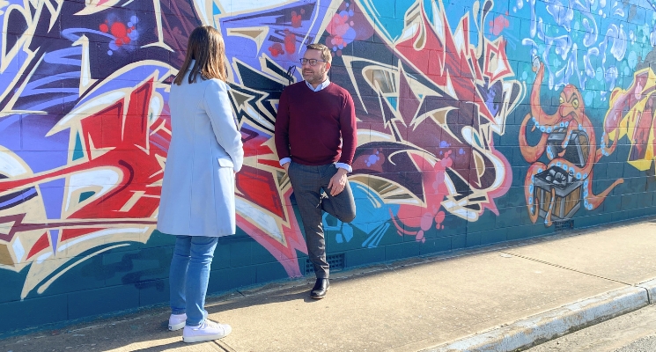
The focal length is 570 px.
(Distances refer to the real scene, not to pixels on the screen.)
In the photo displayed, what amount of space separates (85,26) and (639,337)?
4.40m

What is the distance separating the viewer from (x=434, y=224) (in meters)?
5.82

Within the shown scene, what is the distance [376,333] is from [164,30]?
101 inches

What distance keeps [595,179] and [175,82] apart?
19.1ft

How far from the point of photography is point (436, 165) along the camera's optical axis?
575 cm

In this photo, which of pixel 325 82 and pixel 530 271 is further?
pixel 530 271

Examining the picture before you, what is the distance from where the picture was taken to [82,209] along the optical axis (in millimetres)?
3826

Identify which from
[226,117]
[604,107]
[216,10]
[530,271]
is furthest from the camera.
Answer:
[604,107]

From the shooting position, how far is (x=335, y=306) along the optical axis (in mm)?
4285

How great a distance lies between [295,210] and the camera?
4871 mm

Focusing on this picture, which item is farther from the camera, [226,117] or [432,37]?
[432,37]

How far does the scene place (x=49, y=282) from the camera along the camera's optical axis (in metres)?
3.76

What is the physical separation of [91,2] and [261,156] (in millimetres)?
1669

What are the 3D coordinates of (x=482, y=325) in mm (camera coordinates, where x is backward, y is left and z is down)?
(-3975, -1077, 1037)

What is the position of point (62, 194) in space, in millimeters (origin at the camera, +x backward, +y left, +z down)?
(-3738, 1732, 118)

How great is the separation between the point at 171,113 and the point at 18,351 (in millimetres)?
1696

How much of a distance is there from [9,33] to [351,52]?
2677 mm

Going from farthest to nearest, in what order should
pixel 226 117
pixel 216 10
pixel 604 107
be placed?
pixel 604 107
pixel 216 10
pixel 226 117

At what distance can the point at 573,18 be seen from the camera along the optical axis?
6859 mm

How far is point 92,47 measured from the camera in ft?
12.3

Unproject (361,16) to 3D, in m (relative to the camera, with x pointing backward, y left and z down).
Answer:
(-5.07, -0.30, -1.42)

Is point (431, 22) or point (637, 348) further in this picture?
point (431, 22)

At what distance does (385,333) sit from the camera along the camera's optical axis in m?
3.79
